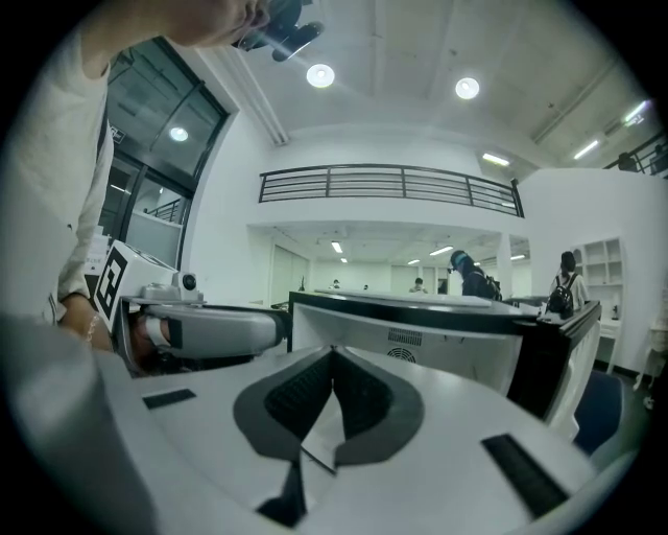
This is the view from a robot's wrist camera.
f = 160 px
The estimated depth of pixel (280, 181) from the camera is 123.9 inches.
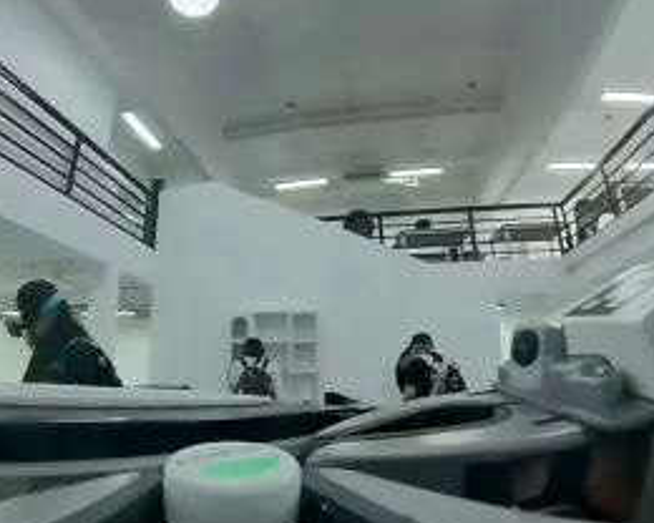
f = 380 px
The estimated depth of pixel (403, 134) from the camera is 277.6 inches.
